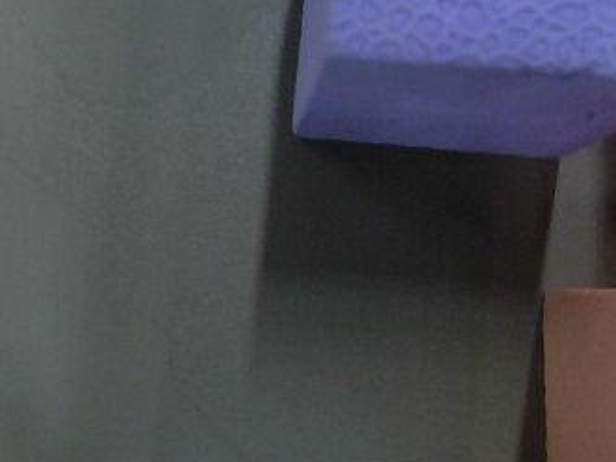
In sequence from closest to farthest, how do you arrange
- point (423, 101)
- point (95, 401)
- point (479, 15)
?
point (479, 15)
point (423, 101)
point (95, 401)

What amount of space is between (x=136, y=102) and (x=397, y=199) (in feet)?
0.19

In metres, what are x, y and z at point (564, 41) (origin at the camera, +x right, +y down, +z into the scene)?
(0.035, -0.026, 0.123)

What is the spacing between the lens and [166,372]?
0.563 ft

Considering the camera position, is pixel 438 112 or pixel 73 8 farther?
pixel 73 8

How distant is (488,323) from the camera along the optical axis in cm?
17.9

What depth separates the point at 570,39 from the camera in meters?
0.12

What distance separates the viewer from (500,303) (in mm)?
179

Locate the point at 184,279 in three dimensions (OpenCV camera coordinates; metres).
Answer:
(-0.025, 0.010, 0.173)

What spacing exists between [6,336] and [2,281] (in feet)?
0.04

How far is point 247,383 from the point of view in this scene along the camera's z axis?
0.17 metres

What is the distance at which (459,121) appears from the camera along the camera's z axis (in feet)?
0.51

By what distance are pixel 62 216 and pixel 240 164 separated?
0.124 feet

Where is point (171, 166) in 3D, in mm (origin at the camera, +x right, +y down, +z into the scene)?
(-28, -13, 174)

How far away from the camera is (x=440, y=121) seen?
155 millimetres

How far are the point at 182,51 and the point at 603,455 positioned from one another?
0.11 m

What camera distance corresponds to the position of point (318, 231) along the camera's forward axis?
0.18 metres

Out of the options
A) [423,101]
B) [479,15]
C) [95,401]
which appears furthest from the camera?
[95,401]

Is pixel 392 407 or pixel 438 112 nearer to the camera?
pixel 438 112

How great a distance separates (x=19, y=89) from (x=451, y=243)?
9.4 centimetres

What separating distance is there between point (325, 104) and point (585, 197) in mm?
65

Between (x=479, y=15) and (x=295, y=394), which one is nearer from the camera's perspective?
(x=479, y=15)

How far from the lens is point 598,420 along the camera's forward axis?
0.16 metres
